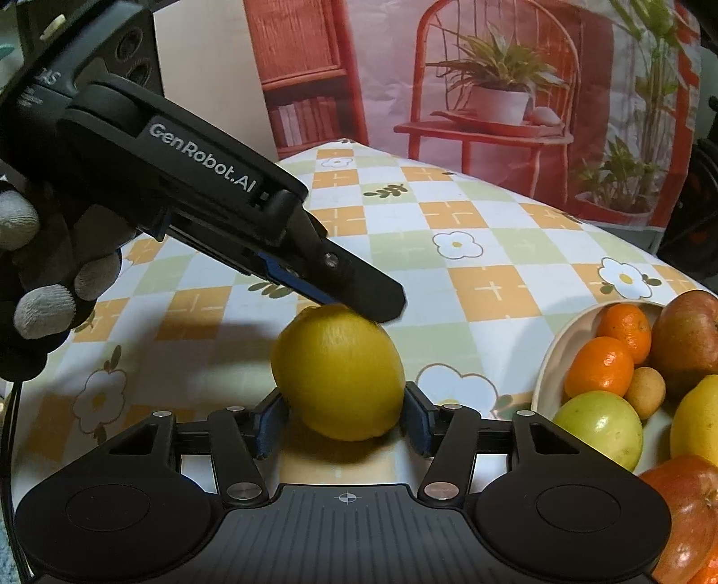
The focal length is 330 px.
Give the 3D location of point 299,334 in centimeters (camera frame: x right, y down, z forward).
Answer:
(-1.6, 0.7, 11.5)

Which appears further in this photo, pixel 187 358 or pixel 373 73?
pixel 373 73

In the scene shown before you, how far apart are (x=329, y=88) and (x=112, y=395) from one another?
67.8cm

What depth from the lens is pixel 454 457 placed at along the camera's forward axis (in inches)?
2.73

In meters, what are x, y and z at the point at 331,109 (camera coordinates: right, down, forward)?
(-0.027, -0.437, 0.622)

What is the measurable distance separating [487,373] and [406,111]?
0.655 metres

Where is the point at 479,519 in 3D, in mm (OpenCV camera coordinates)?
(23, 36, 47)

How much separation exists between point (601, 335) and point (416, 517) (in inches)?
6.50

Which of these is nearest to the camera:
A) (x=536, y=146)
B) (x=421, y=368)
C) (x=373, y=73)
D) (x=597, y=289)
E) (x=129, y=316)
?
(x=421, y=368)

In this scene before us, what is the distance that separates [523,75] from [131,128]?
31.37 inches

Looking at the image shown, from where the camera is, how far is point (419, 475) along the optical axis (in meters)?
0.138

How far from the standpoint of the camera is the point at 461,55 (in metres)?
0.512

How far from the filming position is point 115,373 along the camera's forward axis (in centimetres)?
20.1

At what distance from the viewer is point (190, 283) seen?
26.4 cm

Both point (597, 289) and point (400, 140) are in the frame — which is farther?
point (400, 140)

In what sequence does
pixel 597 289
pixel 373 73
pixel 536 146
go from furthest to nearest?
1. pixel 536 146
2. pixel 373 73
3. pixel 597 289

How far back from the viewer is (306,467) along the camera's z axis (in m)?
0.147

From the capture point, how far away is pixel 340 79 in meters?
0.574

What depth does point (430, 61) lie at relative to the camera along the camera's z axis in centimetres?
53.3

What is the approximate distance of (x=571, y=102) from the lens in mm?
534

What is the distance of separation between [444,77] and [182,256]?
0.633 meters

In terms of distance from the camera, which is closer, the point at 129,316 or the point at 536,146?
the point at 129,316

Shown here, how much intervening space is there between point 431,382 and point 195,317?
6.73 inches
